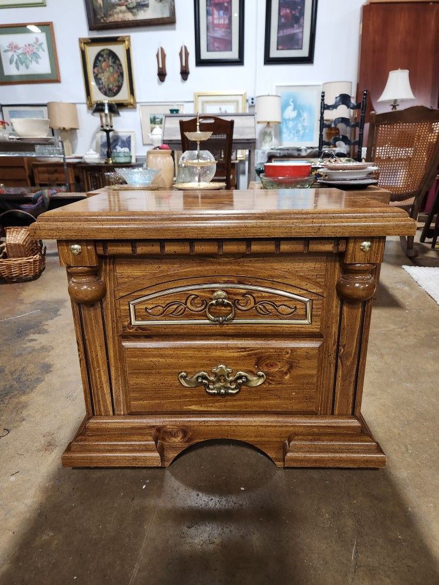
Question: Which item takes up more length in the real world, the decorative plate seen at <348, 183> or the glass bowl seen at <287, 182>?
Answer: The decorative plate.

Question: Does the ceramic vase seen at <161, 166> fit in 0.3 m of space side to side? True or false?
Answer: True.

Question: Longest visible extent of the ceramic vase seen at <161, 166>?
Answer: 0.21 m.

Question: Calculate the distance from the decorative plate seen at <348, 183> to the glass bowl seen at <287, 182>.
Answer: 0.30 m.

